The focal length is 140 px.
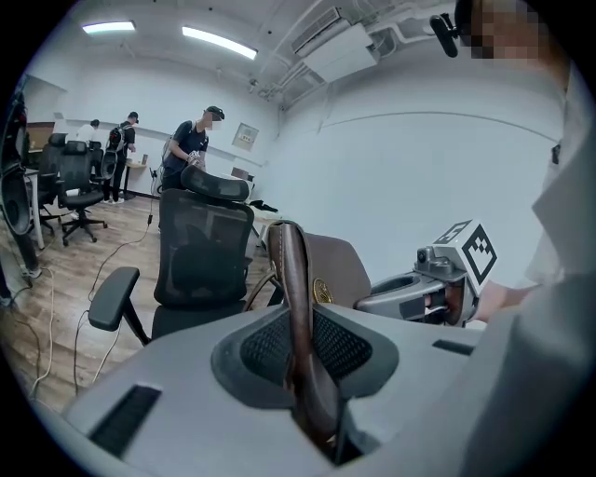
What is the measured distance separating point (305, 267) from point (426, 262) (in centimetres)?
17.5

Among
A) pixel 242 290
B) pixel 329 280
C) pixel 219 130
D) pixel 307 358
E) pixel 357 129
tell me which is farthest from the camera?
pixel 219 130

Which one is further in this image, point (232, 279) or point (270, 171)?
point (270, 171)

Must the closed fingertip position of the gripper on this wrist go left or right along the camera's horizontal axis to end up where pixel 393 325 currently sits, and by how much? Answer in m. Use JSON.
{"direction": "right", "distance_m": 0.037}

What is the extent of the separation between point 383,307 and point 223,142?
142.32 inches

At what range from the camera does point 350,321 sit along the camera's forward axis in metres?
0.067

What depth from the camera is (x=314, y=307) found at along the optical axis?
95mm

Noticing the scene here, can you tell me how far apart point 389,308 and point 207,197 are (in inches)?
34.05

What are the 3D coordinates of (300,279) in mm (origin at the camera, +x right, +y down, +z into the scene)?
(0, 31, 97)

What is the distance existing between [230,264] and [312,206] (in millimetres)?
1104

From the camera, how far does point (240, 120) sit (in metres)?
2.434

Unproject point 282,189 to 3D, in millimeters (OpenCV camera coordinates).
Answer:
(-281, -747, 2156)

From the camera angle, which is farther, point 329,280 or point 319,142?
point 319,142

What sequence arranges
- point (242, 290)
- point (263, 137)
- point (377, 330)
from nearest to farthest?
point (377, 330), point (242, 290), point (263, 137)

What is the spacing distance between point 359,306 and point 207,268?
0.737m

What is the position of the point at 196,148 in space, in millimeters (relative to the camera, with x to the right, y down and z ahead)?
(-1156, -977, 1195)

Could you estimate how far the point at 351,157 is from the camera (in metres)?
1.230

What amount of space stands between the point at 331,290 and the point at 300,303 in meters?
0.050

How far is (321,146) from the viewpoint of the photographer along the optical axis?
1608mm

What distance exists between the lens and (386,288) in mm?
180

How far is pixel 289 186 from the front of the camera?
2023 mm

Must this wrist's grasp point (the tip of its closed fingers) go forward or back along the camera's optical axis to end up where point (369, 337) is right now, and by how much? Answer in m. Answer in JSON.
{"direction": "back", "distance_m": 0.058}

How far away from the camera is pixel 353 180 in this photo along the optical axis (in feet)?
3.888

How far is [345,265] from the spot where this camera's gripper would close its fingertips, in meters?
0.063

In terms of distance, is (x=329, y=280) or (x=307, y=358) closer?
(x=307, y=358)

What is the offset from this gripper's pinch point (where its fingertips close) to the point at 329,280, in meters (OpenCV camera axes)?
(0.020, -0.010, 0.022)

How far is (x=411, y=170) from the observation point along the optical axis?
2.599 feet
